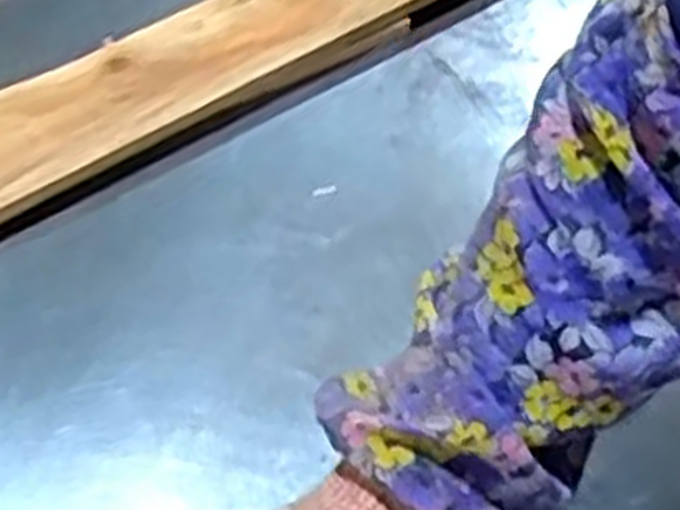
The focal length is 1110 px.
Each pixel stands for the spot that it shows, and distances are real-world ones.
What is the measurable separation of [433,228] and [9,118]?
0.911ft

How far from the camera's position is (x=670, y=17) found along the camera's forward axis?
401 millimetres

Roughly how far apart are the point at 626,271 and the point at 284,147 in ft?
1.088

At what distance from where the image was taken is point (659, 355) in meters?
0.472

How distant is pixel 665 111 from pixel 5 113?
442 mm

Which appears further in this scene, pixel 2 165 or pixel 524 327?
pixel 2 165

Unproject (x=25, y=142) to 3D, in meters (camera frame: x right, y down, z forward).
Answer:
(-0.197, -0.070, 0.684)

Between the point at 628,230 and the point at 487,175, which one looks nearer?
the point at 628,230

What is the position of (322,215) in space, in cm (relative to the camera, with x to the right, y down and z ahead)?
(-1.1, -2.5, 69.3)

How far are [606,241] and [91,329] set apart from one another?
0.325m

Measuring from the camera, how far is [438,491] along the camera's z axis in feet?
1.531

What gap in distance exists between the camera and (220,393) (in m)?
0.619

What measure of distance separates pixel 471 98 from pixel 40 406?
1.124 feet

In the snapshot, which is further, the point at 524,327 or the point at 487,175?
the point at 487,175

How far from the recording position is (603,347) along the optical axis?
46.2 centimetres

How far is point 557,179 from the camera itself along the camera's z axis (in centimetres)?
44.8

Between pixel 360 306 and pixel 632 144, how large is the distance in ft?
0.841

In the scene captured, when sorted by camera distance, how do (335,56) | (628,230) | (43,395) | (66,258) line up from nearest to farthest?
(628,230)
(43,395)
(66,258)
(335,56)

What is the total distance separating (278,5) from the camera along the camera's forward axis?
2.465ft

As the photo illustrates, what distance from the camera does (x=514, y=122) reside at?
2.405 feet

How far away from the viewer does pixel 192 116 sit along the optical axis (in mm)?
713

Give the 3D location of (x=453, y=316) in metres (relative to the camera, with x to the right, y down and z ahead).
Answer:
(0.048, 0.026, 0.477)

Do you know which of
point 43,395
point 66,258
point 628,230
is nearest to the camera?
point 628,230
